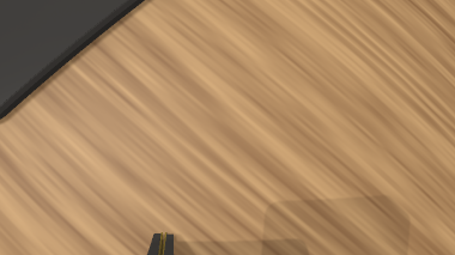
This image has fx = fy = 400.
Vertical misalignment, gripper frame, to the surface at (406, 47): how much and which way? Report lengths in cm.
up: 6.5
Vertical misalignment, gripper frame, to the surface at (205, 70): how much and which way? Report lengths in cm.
up: 5.5
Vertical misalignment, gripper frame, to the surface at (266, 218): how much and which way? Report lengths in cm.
up: 0.4
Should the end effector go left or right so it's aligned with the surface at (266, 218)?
right
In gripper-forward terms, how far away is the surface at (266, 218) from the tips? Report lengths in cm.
0.9
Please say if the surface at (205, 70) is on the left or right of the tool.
right
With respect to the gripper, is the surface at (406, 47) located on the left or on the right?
right
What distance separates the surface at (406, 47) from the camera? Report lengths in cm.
16.9
